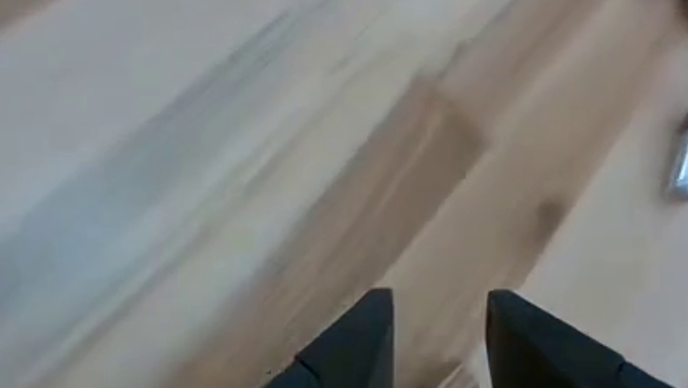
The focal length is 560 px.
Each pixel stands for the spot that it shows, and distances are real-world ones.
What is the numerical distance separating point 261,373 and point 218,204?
0.174ft

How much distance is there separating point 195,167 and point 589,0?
0.652 ft

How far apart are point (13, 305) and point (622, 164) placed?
23.3cm

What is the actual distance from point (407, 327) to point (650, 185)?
139 millimetres

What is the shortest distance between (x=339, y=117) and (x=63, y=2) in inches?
3.56

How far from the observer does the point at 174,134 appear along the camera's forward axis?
7.01 inches

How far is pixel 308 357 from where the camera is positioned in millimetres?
75

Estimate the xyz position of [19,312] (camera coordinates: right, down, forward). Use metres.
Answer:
(-0.085, 0.031, 0.152)

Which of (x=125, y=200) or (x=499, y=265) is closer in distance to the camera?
(x=125, y=200)

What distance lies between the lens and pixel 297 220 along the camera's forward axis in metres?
0.184

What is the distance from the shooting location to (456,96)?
0.219m

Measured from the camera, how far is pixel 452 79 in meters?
0.220

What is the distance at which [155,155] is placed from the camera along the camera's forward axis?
174 millimetres

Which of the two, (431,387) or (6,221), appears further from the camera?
(431,387)

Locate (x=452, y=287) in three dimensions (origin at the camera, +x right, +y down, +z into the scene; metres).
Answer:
(0.039, 0.034, 0.197)

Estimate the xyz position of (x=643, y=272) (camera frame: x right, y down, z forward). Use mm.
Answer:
(129, 34, 230)

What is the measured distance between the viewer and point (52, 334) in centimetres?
15.3

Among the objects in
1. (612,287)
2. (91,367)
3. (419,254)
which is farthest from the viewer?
(612,287)

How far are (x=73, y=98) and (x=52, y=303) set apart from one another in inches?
2.33

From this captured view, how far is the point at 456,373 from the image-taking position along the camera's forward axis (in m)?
0.189

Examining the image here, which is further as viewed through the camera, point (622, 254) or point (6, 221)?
point (622, 254)

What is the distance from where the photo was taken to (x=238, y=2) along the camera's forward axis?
0.197 m

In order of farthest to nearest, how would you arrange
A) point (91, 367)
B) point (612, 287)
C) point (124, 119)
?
point (612, 287) > point (124, 119) > point (91, 367)
